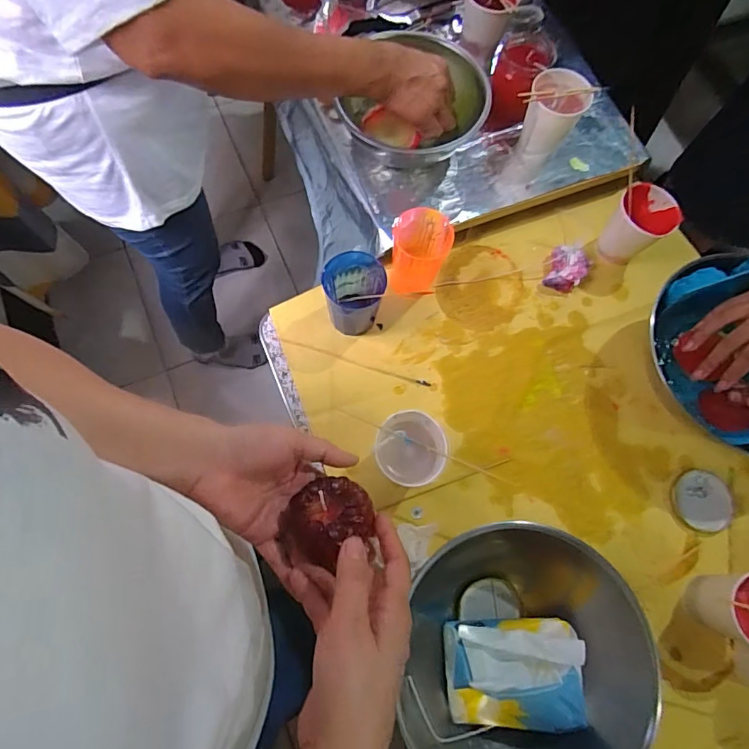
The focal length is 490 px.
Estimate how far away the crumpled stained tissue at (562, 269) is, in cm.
63.9
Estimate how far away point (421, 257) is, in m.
0.579
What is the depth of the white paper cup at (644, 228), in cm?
63.1
